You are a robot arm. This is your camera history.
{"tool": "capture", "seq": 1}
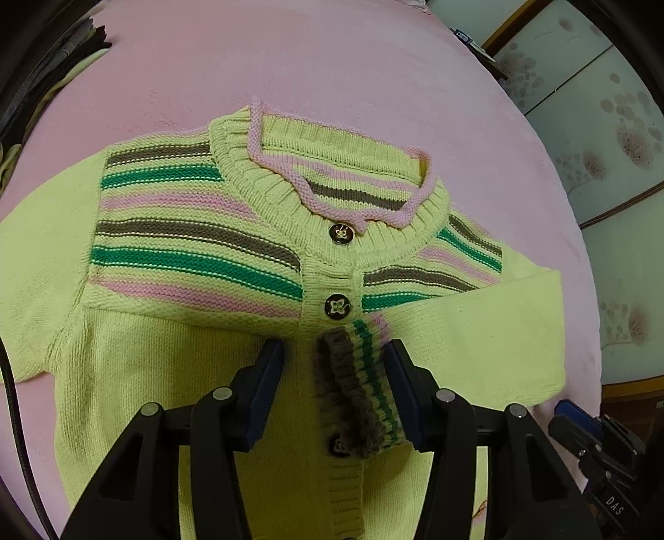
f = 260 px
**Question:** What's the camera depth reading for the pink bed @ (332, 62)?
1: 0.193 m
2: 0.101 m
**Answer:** 1

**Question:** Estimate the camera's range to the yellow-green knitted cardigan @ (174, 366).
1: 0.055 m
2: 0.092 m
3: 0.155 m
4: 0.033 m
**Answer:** 2

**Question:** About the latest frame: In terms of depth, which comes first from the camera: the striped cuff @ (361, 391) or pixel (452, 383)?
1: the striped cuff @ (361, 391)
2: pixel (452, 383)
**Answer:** 1

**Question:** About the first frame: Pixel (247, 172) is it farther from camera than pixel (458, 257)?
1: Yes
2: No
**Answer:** 2

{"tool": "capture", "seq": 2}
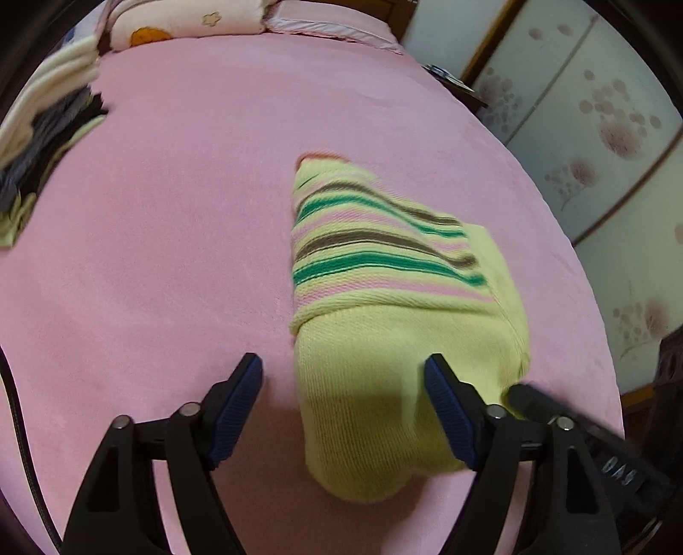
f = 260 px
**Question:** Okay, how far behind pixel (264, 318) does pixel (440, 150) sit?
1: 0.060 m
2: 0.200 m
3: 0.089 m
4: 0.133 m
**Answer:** 2

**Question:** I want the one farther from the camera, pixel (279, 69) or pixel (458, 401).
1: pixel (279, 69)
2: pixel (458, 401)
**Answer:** 1

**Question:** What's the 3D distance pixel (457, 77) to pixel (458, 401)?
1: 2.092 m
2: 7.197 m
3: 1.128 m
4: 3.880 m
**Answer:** 1

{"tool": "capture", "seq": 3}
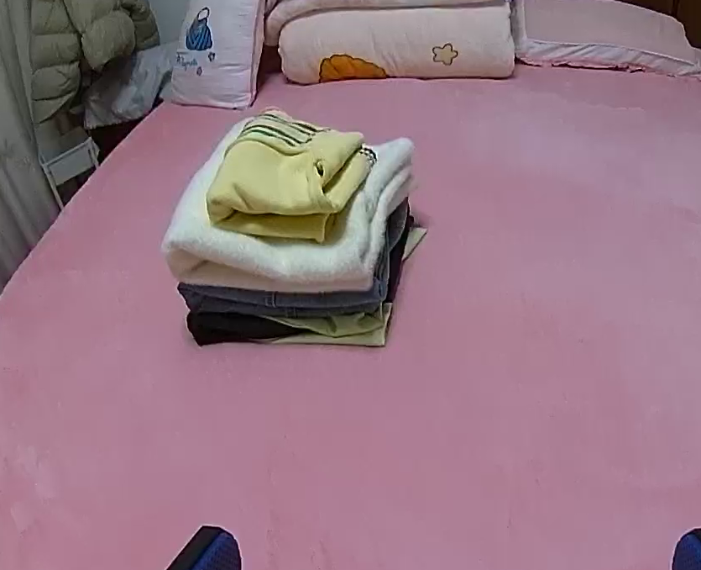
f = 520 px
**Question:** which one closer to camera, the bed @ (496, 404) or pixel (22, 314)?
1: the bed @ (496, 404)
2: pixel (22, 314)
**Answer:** 1

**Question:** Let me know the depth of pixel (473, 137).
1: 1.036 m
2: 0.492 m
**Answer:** 1

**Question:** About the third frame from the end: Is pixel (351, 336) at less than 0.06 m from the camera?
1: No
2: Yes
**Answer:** 1

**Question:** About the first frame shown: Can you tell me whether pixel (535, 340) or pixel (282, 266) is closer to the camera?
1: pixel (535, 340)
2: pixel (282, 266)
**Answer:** 2

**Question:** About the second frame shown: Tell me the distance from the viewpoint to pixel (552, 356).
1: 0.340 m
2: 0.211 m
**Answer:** 2

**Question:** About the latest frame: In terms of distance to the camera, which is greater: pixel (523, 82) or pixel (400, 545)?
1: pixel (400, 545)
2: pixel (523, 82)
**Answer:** 2

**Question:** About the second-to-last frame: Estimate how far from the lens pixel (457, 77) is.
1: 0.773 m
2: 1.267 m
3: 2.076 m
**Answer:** 2

